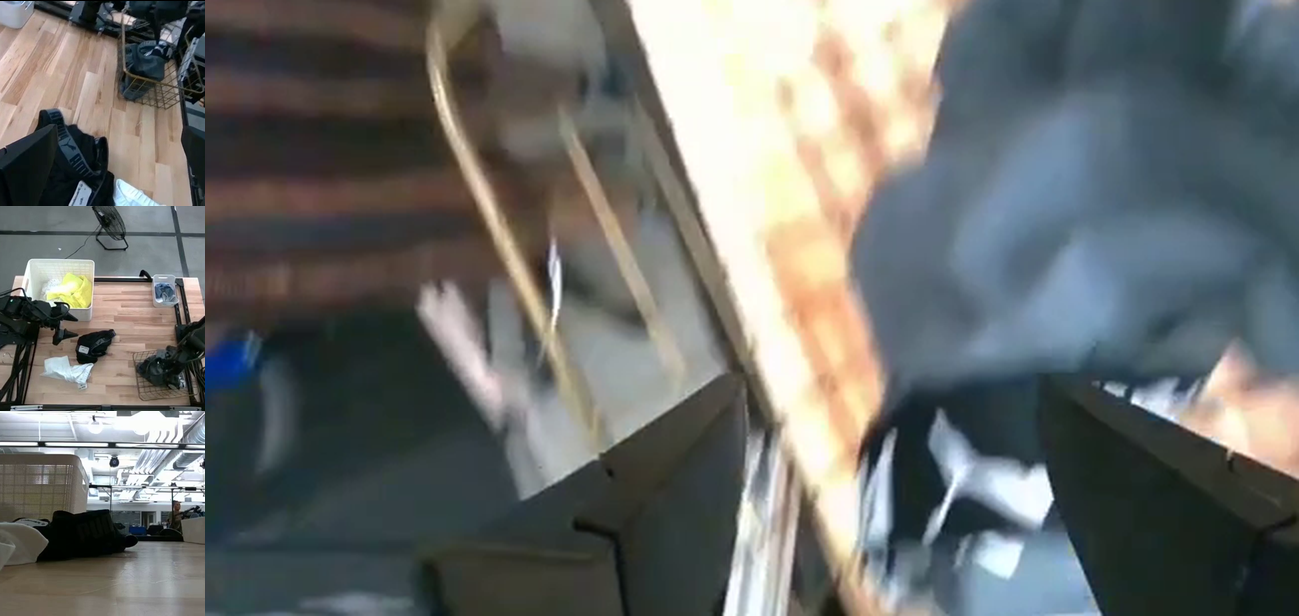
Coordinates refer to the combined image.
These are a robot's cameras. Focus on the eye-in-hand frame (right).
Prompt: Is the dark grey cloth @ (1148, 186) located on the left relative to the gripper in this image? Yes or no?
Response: No

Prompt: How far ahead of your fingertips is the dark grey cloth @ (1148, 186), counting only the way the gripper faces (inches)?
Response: 1.7

